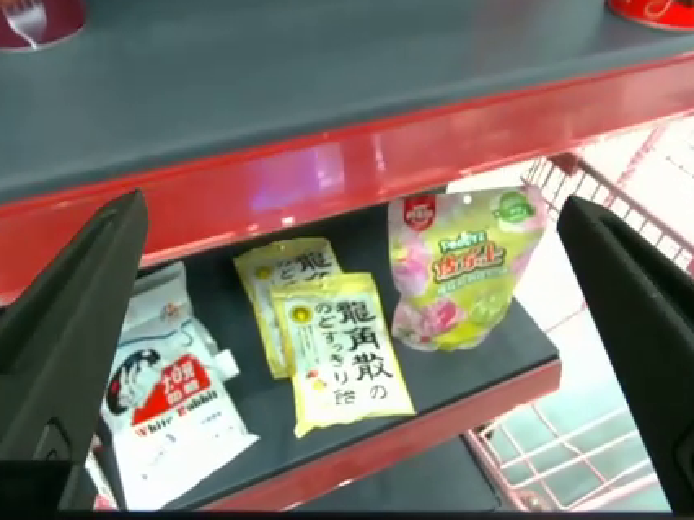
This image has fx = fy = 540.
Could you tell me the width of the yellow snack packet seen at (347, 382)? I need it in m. That'd be about 0.114 meters.
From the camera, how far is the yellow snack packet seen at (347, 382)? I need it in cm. I'd say 58.0 centimeters.
